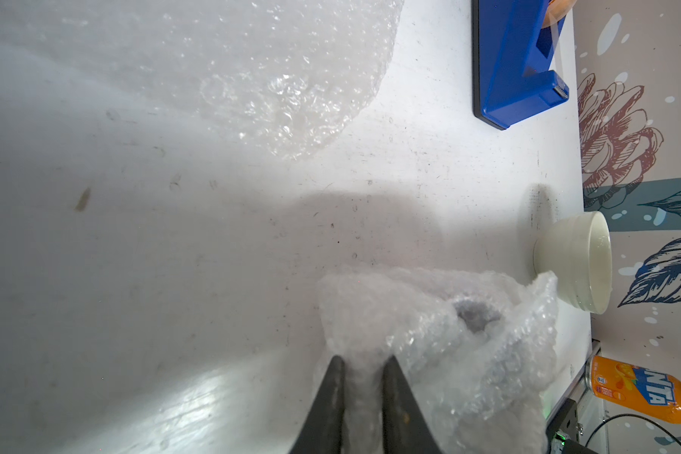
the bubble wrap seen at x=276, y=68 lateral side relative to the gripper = left
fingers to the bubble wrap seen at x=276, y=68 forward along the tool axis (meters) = 0.093
